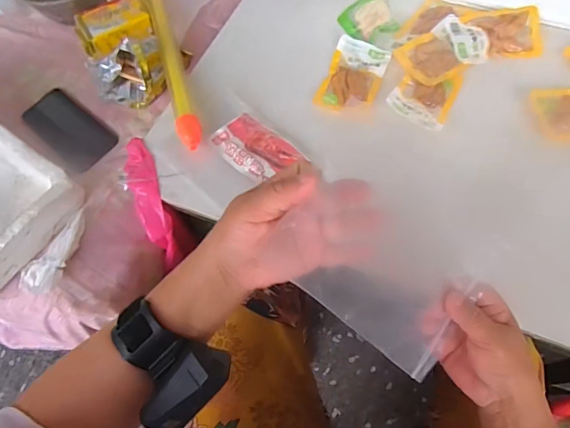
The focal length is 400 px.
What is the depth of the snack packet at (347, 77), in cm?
57.5
